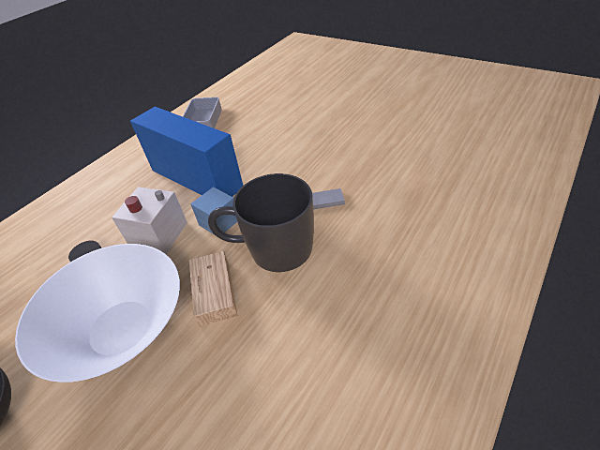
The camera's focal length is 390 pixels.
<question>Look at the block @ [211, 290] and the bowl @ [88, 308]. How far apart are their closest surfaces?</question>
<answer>about 1 inch</answer>
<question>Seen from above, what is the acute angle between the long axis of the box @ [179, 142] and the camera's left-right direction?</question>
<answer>about 37°</answer>
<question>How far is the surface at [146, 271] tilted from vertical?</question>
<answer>about 44°</answer>
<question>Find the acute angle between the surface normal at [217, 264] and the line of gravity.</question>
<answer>about 0°</answer>
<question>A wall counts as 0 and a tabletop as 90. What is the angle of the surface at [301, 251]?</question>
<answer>about 6°</answer>
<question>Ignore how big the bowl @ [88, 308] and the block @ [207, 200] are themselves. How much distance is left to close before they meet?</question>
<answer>about 3 inches</answer>
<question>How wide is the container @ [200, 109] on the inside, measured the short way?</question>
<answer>about 2 inches</answer>
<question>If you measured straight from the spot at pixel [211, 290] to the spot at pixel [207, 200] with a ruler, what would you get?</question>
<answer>about 5 inches</answer>
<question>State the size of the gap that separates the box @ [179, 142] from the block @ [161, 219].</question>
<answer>about 2 inches</answer>
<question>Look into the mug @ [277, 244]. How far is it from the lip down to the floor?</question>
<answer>about 3 inches</answer>
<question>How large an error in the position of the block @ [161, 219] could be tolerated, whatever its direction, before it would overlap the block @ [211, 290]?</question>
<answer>about 2 inches</answer>
